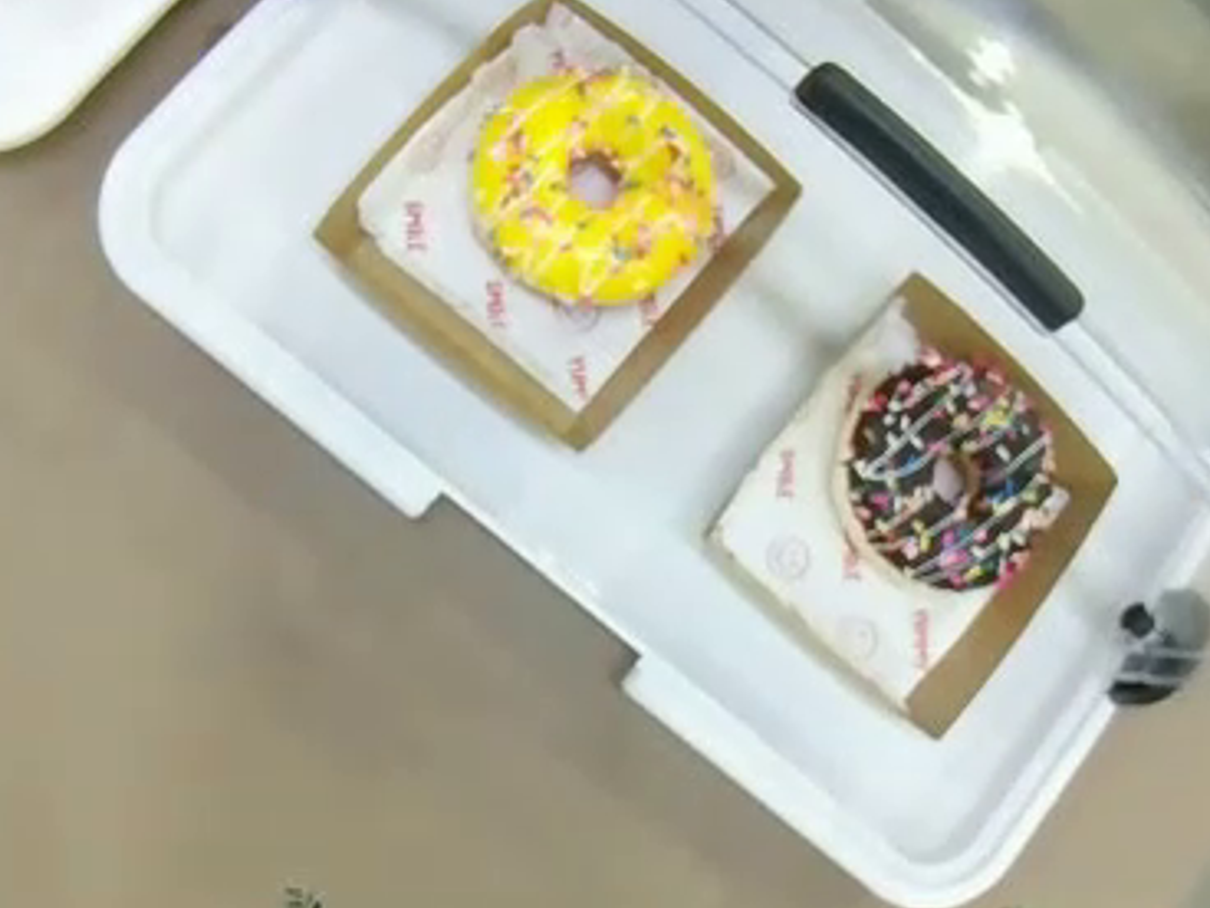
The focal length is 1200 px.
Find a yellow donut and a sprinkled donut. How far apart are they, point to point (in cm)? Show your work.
Yellow donut: pixel (573, 123), depth ≈ 42.4 cm
Sprinkled donut: pixel (945, 458), depth ≈ 46.3 cm
Offset in the image plane ≈ 19.2 cm
Depth offset = 46.3 - 42.4 = 3.9 cm
Straight-line distance = √(offset in the image plane² + depth offset²) = √(19.2² + 3.9²) = 19.6 cm
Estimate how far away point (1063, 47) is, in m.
0.324
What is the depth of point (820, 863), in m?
0.489
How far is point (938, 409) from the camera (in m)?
0.448
